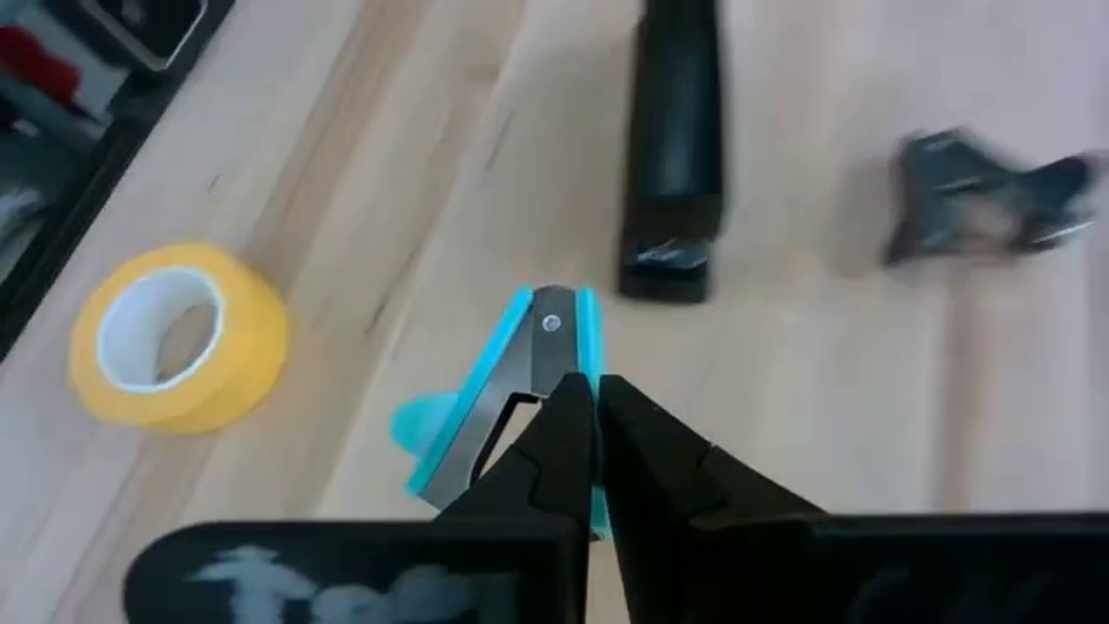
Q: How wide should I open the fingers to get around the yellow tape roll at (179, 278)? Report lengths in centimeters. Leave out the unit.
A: 6.6
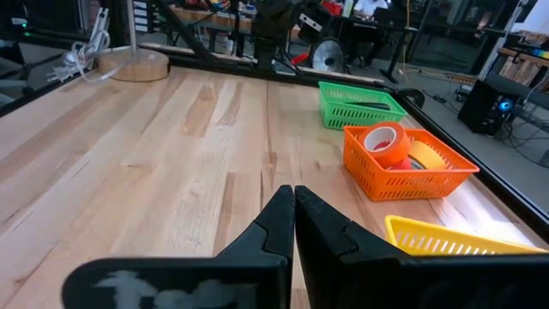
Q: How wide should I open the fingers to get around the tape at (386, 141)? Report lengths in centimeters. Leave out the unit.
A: 5.2
